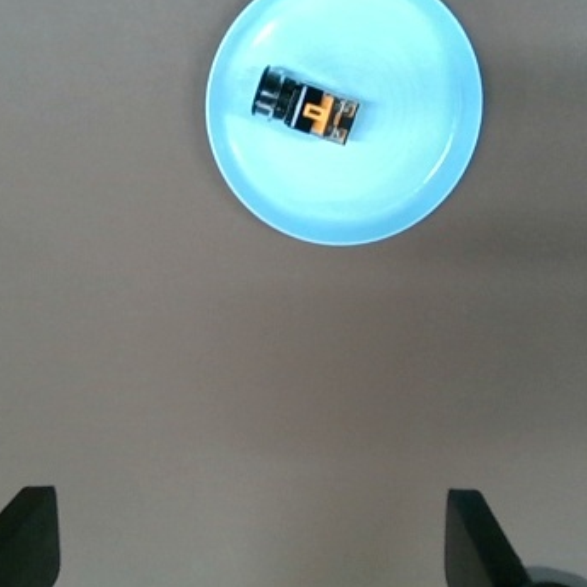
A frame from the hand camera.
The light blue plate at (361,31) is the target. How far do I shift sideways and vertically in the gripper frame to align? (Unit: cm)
right 6 centimetres / up 20 centimetres
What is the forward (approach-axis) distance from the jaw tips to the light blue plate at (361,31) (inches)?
roughly 12 inches
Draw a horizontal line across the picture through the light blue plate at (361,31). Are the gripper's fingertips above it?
no
